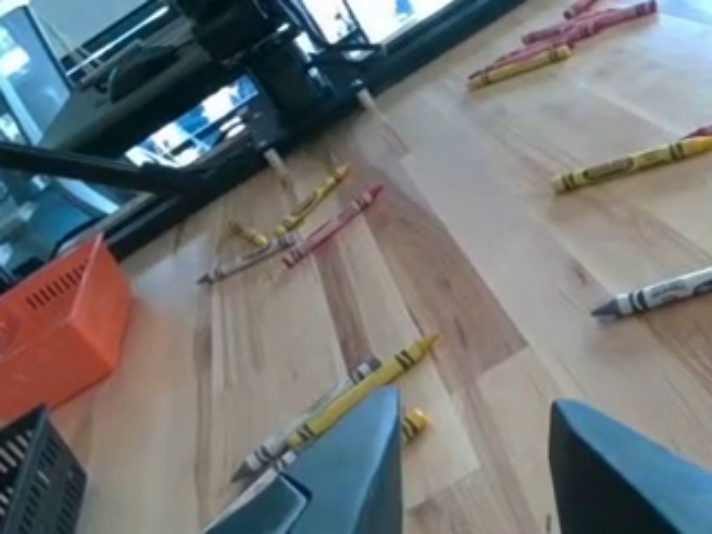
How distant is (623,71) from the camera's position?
478 millimetres

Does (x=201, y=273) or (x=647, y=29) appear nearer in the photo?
(x=647, y=29)

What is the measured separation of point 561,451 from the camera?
0.316ft

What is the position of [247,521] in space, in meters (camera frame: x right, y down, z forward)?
(-0.010, 0.024, 0.067)

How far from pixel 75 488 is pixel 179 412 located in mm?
71

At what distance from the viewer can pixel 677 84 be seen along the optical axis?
1.397 feet

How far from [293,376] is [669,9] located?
382 mm

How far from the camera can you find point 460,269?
1.317 ft

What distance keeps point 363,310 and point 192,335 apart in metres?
0.162

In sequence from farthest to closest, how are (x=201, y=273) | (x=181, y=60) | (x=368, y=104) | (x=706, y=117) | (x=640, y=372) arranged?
(x=181, y=60)
(x=368, y=104)
(x=201, y=273)
(x=706, y=117)
(x=640, y=372)

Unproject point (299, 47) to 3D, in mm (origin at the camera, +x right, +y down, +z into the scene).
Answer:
(-53, -215, 718)

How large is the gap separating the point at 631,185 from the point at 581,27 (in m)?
0.243

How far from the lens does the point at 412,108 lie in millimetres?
639

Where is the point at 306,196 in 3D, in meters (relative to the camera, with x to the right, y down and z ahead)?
(-0.040, -0.058, 0.612)

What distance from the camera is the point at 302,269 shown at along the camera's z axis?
0.510 m

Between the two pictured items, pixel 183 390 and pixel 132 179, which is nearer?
pixel 183 390

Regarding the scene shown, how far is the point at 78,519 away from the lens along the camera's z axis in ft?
1.367

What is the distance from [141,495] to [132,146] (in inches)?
32.77

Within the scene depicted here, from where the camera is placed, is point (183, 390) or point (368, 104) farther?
point (368, 104)

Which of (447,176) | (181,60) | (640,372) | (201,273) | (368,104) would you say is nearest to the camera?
(640,372)

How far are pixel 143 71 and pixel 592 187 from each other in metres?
0.946

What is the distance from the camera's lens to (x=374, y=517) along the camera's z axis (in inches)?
2.87

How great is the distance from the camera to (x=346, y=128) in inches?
27.21
